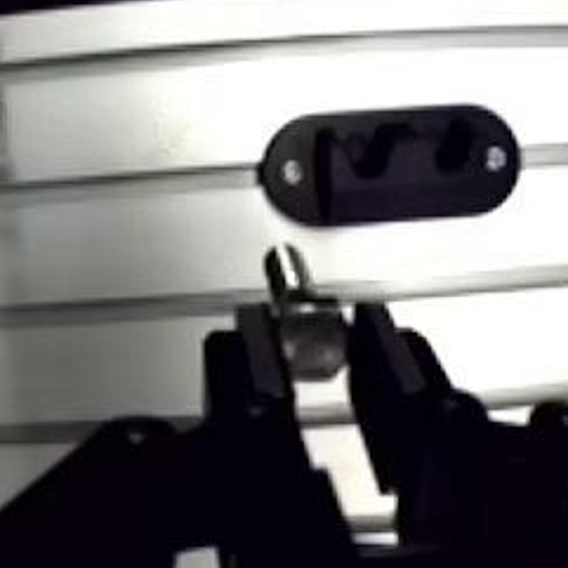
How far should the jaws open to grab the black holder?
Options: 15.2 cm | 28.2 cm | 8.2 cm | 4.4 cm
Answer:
4.4 cm
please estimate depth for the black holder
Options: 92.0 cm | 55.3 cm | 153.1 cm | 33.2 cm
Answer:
33.2 cm
